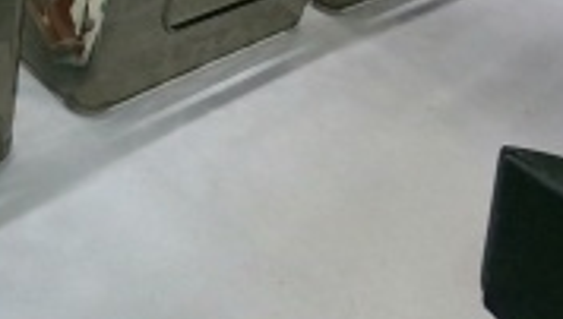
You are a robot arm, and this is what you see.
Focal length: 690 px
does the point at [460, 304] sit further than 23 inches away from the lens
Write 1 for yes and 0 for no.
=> 0
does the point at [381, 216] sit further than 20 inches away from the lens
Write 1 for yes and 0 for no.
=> 0
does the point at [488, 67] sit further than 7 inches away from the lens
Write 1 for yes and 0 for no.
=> 1
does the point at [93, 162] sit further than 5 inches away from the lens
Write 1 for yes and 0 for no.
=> 1
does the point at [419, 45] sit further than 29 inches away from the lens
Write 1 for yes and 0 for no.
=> 0
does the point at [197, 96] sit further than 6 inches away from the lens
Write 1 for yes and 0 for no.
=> 1
